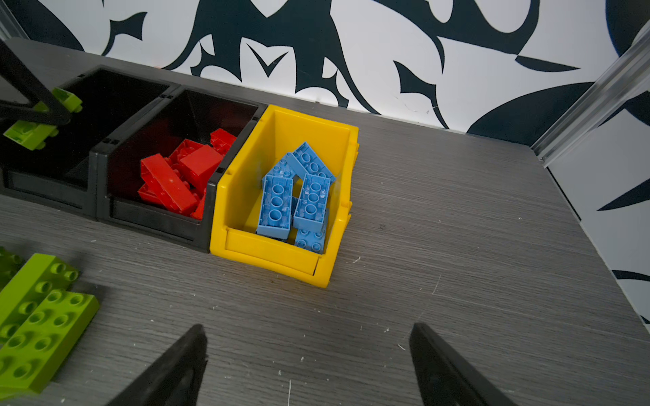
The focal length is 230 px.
Input: Supposing the image were spun a quarter turn twice, would the red lego at [163, 182] lie to the left or right of the blue brick at [303, 161]?
Output: Right
Input: If the blue brick at [303, 161] got shoved away from the red lego at [163, 182], would it move to the right from the camera's view?
Output: Yes
Input: If one were laid flat on top of the other, which could end up completely hidden from above, the yellow container at [285, 127] or the red lego at [163, 182]?
Output: The red lego
Input: Which half of the frame is the better place to drop a tool that must not touch the black bin at [195, 112], right or left?
Output: Right
Input: The black bin at [195, 112] should sit in the middle of the final image. Trimming is not allowed, only adding canvas: which side, right or left?
Output: Left
